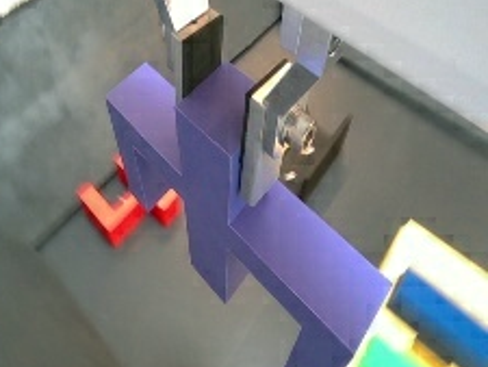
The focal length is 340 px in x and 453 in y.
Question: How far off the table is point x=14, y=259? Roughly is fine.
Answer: 4 cm

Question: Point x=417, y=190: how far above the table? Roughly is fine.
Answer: 0 cm

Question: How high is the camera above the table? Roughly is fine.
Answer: 38 cm

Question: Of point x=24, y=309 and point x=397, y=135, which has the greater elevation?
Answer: Point x=24, y=309

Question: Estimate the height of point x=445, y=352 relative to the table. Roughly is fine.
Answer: 6 cm

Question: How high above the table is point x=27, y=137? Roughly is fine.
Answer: 7 cm

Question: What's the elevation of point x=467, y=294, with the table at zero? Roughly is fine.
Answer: 5 cm

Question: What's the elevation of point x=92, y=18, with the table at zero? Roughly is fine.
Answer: 12 cm

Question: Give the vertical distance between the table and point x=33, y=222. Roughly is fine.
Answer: 2 cm

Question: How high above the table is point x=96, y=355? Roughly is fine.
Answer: 2 cm

